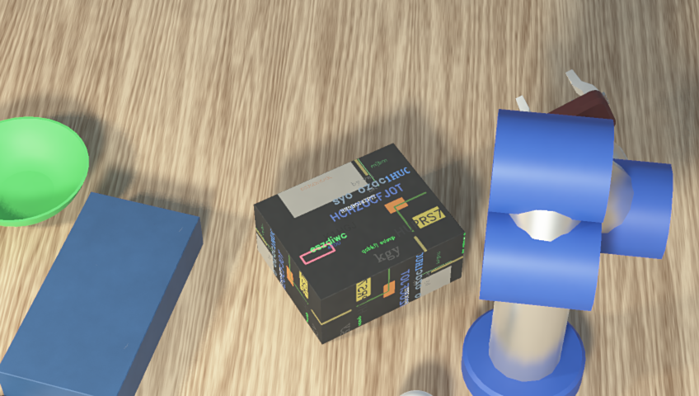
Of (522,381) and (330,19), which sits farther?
(330,19)

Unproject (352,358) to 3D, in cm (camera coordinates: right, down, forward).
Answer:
(0.3, 16.9, 154.0)

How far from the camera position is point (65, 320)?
4.964ft

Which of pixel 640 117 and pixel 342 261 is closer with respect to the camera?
pixel 342 261

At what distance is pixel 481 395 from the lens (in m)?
1.487

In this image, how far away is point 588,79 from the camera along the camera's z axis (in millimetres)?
1800

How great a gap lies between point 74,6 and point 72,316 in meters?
0.530

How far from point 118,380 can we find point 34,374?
0.086 metres

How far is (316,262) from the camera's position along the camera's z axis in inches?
59.82

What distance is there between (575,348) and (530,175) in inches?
11.01

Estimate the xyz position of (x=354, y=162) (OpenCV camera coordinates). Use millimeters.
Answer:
(5, -39, 1607)

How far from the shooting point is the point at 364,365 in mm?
1535

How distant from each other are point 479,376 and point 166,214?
391mm

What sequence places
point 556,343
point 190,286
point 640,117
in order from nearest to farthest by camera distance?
point 556,343 < point 190,286 < point 640,117

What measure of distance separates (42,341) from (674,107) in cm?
80.2

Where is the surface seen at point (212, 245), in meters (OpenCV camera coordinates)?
(-0.154, 0.053, 1.637)

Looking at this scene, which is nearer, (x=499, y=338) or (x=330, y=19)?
(x=499, y=338)

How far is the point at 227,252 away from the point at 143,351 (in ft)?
0.577

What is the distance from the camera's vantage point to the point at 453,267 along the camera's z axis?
5.194 ft

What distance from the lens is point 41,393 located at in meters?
1.481

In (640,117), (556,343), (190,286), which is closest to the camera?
(556,343)

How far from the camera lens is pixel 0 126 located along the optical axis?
1.695 meters

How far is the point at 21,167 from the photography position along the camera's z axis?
5.598 feet
